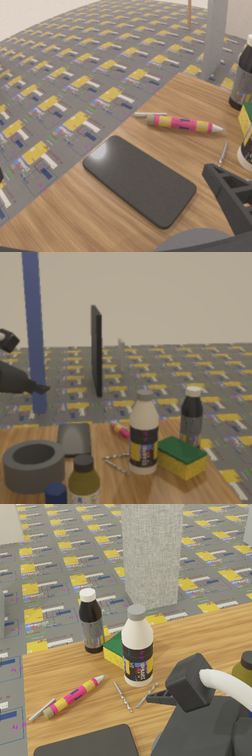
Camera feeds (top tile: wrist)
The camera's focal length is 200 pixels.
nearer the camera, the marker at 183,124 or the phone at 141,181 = The phone.
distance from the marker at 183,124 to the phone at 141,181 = 4.6 inches.
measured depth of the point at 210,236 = 6.3 inches.
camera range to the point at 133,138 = 12.4 inches.
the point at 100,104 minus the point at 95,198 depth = 54.0 inches.
